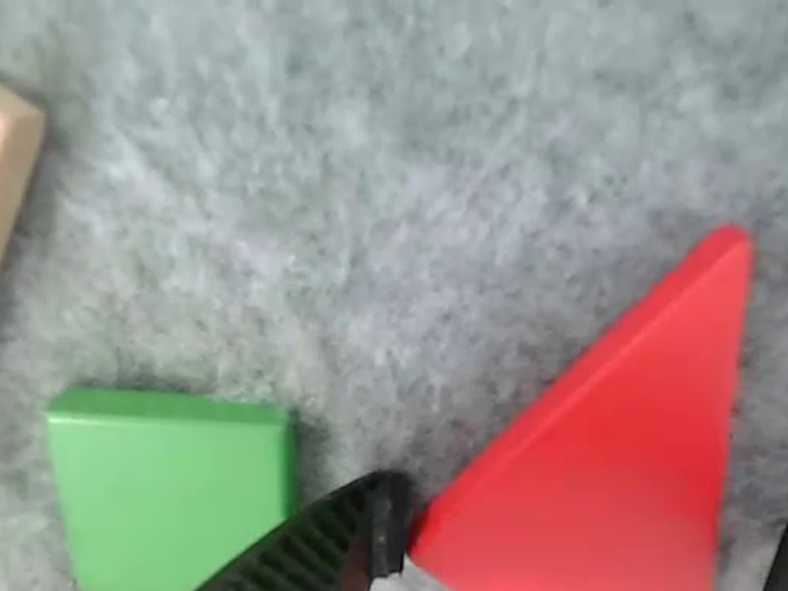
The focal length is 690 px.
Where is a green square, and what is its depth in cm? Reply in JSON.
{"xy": [174, 484], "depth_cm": 10.7}
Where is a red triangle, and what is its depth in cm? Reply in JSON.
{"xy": [613, 494], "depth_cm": 10.9}
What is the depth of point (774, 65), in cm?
8.5
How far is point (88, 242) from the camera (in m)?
0.098
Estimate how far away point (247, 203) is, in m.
0.095
